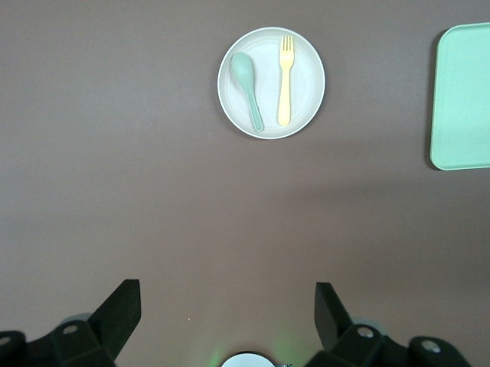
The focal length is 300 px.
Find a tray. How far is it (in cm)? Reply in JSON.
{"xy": [463, 95], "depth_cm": 56.2}
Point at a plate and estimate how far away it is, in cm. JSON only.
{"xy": [308, 84], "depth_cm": 56.7}
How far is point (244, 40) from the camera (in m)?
0.55
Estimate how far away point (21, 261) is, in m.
0.67
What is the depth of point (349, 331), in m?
0.11
